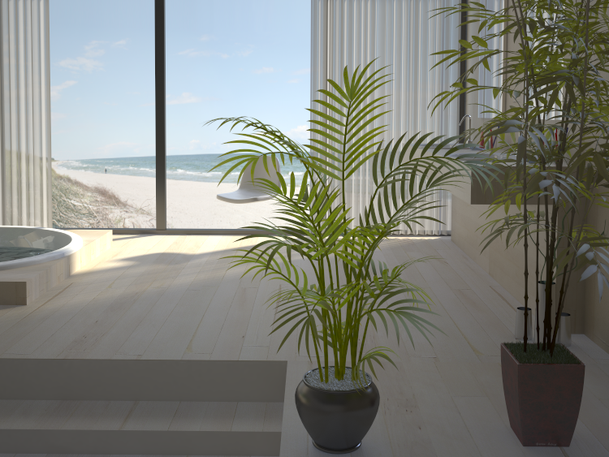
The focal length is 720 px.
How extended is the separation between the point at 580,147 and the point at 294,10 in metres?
14.3

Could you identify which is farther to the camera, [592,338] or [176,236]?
[176,236]

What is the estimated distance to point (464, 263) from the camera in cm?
491

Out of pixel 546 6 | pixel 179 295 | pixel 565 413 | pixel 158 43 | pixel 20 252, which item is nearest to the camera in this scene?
pixel 546 6

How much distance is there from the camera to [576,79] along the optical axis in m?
1.87

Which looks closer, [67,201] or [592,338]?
[592,338]

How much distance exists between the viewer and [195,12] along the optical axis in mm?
15480

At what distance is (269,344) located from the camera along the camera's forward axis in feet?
10.5

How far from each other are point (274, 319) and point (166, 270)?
1.29 meters

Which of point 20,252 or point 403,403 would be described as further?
point 20,252

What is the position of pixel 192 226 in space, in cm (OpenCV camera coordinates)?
(-253, -6, 1623)

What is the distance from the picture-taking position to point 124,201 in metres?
15.8

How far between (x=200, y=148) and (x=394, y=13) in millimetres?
10860

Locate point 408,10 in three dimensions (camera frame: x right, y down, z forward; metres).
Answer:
(0.82, -1.71, 5.54)

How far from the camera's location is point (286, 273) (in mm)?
4588

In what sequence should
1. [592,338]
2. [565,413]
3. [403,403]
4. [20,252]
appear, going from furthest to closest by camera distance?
[20,252]
[592,338]
[403,403]
[565,413]

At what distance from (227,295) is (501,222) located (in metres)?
1.65

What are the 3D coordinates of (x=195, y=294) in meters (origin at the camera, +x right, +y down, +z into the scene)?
(-0.61, 0.36, 4.06)

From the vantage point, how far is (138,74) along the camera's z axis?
50.6 ft

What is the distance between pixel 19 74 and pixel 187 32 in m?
10.4

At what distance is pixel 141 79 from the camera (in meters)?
15.5

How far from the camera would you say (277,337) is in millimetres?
3314

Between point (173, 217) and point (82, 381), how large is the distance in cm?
1329
